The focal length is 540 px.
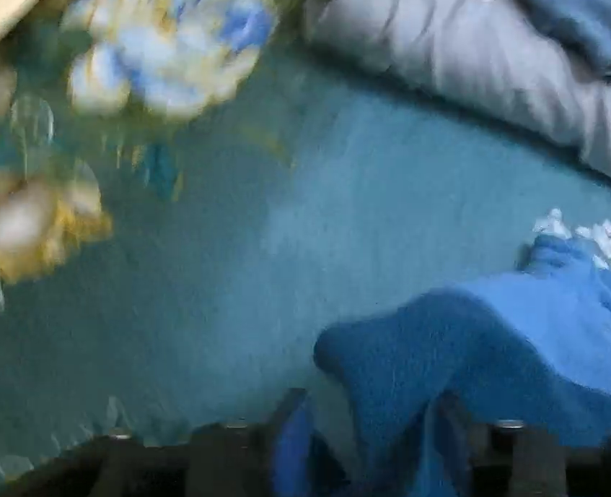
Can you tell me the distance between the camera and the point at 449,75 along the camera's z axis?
394 mm

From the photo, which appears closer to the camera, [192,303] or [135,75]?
[192,303]

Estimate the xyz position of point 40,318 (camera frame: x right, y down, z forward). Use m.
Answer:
(-0.158, 0.039, 0.289)

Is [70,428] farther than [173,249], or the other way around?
[173,249]

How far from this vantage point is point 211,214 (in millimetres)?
339

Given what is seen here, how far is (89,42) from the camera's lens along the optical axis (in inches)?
15.64

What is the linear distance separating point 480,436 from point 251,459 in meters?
0.044

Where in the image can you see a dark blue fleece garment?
(519, 351)

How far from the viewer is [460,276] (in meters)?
0.343

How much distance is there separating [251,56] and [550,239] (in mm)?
271

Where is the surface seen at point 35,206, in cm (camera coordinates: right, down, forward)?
(-18.0, -2.8, 32.4)

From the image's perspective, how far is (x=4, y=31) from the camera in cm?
39.0

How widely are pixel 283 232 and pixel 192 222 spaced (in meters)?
0.058

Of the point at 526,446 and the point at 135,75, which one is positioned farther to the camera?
the point at 135,75

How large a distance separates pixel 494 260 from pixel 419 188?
0.241 feet

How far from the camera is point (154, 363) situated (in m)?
0.287

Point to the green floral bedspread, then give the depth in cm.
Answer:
(159, 235), 32.7 cm

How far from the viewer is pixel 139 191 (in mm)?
341

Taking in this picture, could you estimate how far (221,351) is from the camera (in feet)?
0.972
